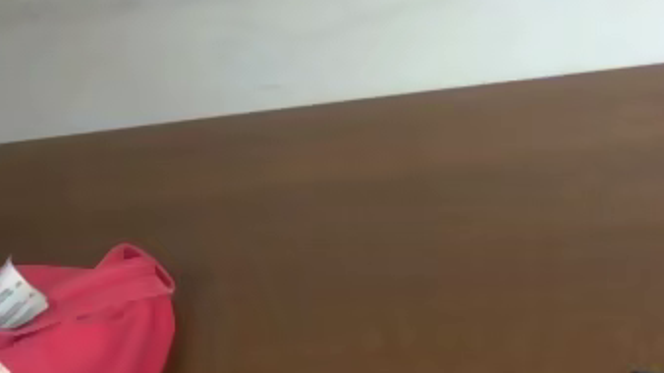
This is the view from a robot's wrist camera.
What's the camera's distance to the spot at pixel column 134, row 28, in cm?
57.7 centimeters

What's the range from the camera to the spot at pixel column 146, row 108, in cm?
61.7 centimeters

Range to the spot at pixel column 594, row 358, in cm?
31.7 centimeters

